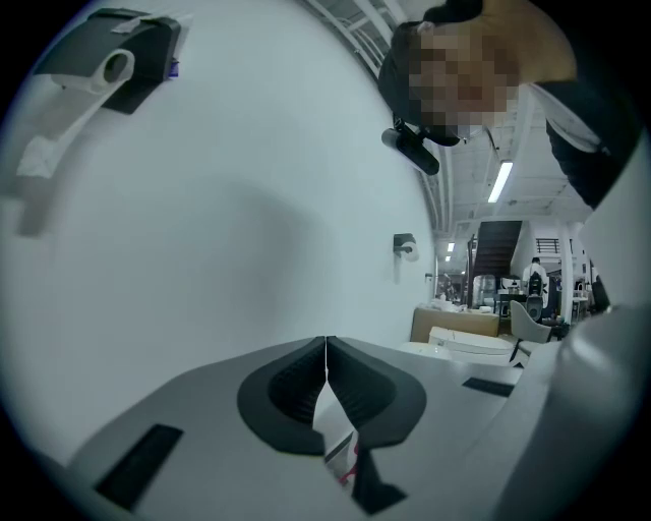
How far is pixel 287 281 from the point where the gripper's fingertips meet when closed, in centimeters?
18.8

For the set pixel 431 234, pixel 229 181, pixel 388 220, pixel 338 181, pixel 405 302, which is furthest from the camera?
pixel 431 234

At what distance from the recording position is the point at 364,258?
514mm

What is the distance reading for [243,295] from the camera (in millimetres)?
220

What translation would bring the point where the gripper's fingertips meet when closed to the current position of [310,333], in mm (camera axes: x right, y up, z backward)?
(-35, -105, -214)

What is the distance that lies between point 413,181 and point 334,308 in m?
1.795

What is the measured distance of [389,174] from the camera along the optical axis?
0.779 m

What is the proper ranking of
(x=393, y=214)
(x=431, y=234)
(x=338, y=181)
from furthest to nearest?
(x=431, y=234)
(x=393, y=214)
(x=338, y=181)

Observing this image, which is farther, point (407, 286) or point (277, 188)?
point (407, 286)

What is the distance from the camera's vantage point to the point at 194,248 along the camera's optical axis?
0.168 meters

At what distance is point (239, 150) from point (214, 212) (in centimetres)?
11.7

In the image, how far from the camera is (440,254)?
484.4 centimetres

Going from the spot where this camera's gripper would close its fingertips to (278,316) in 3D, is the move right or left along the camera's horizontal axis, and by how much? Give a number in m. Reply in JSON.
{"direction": "left", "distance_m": 0.089}

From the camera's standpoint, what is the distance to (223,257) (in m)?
0.197

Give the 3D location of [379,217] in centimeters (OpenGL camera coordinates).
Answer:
(24.6, 19.5, -63.1)

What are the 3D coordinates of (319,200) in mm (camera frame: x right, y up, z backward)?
(-8, 144, -347)

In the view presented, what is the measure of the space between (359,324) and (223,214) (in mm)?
487

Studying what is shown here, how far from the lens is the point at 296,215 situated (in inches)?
11.71

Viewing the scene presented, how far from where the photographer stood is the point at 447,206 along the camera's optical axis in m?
2.497

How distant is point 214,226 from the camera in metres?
0.186

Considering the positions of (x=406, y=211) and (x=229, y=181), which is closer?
(x=229, y=181)

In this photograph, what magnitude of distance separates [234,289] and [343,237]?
30.1 cm

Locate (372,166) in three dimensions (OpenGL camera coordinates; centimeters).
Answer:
(21.9, 42.3, -59.9)

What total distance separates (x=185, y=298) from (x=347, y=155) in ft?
1.828

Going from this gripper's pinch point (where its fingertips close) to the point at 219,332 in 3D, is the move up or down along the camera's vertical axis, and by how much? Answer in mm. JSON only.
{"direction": "down", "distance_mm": 49}

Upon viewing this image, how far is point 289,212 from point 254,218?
73 mm

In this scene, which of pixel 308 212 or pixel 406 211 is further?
pixel 406 211
